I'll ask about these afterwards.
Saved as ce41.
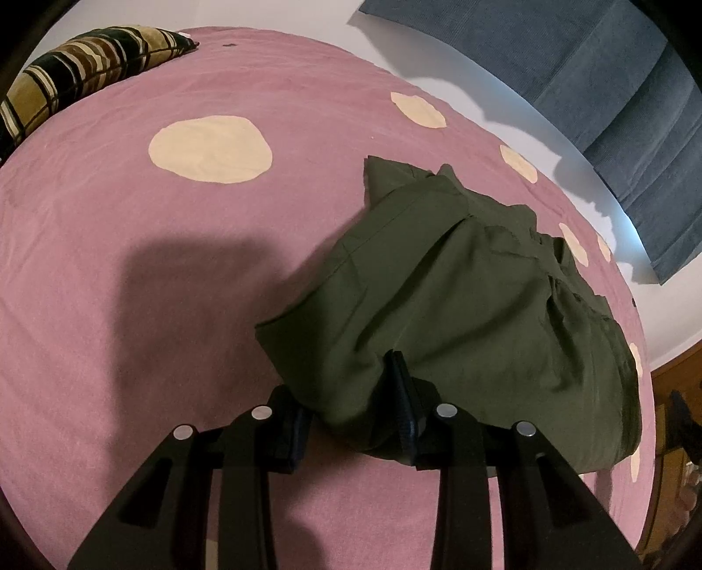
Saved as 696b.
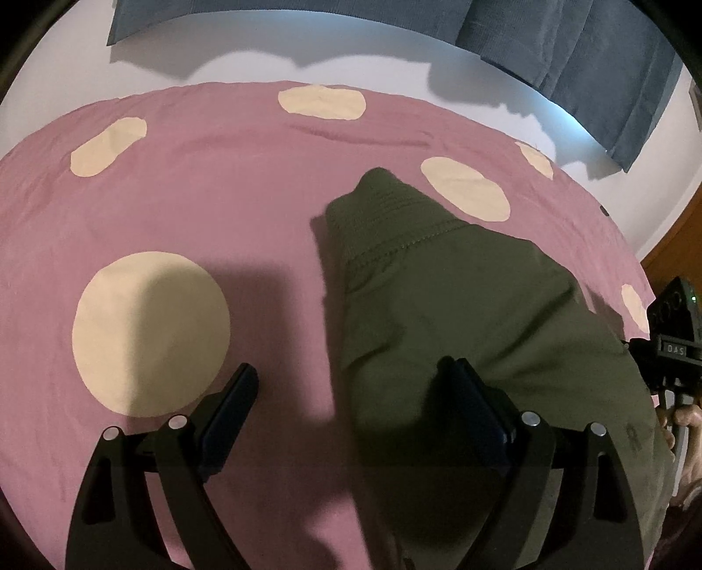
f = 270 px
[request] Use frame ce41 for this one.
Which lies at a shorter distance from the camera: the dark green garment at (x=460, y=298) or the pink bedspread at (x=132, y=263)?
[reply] the pink bedspread
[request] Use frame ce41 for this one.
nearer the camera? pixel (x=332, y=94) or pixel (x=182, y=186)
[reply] pixel (x=182, y=186)
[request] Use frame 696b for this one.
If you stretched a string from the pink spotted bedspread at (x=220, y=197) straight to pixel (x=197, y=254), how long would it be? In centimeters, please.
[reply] about 4.8 cm
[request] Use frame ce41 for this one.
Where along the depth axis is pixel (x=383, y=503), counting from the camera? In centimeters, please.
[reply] about 10.3 cm
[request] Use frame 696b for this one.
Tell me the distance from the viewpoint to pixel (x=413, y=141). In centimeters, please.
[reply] about 25.4 cm
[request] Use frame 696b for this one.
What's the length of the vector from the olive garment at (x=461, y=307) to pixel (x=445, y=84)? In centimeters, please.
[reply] about 59.9 cm
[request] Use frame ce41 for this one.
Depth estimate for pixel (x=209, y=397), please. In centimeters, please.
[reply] about 9.7 cm
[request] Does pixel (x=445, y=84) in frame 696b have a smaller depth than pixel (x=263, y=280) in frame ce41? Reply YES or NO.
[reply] NO
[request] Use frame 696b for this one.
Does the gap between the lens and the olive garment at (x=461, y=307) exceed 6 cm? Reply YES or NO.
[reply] YES
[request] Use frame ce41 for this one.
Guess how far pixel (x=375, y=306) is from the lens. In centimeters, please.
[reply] about 13.7 cm
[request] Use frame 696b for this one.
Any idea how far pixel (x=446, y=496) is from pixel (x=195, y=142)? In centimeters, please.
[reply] about 29.7 cm
